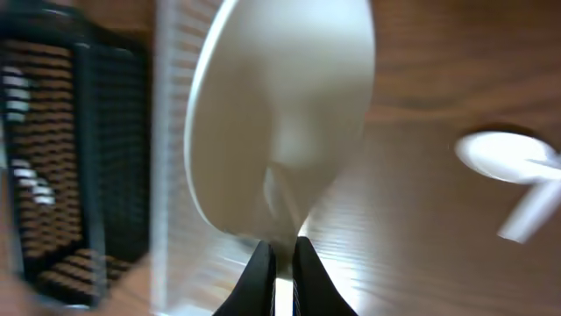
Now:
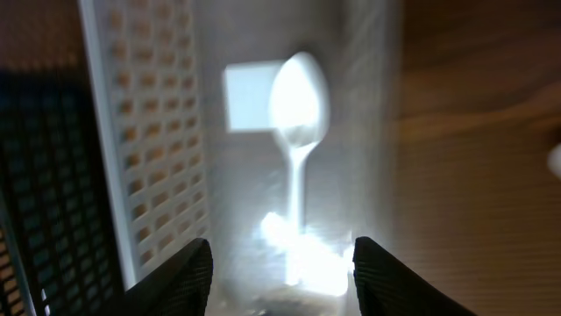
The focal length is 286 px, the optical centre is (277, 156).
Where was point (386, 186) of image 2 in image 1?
[349, 155]
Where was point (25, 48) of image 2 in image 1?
[111, 14]
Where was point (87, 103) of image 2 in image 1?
[147, 60]
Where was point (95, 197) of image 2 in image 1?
[140, 129]
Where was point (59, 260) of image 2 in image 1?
[112, 164]
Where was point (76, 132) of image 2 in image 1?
[137, 79]
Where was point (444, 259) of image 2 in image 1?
[384, 218]
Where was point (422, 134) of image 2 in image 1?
[380, 120]
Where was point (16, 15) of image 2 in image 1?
out of view
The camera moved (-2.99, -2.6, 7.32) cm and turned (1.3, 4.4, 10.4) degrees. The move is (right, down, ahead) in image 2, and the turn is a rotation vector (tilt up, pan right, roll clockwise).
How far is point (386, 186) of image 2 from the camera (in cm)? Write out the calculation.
Match in image 1: (349, 155)
Lens distortion: small
Corrected for the turn = (349, 155) rotated by (-1.3, -4.4, -10.4) degrees = (325, 151)
Parallax in x = 325 - 386 = -61 px
Pixels from centre = 325 - 277 = 48 px
Depth = (focal length * move right - pixels from centre * move ahead) / parallax = (286 * (-2.99) - 48 * 7.32) / (-61) = (-855.14 - 351.36) / (-61) = -1206.5 / (-61) = 19.8 cm
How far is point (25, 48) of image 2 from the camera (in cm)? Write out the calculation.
Match in image 1: (111, 14)
Lens distortion: small
Corrected for the turn = (111, 14) rotated by (-1.3, -4.4, -10.4) degrees = (58, 50)
Parallax in x = 58 - 25 = 33 px
Pixels from centre = 58 - 277 = -219 px
Depth = (focal length * move right - pixels from centre * move ahead) / parallax = (286 * (-2.99) - (-219) * 7.32) / 33 = (-855.14 - (-1603.08)) / 33 = 747.94 / 33 = 22.7 cm
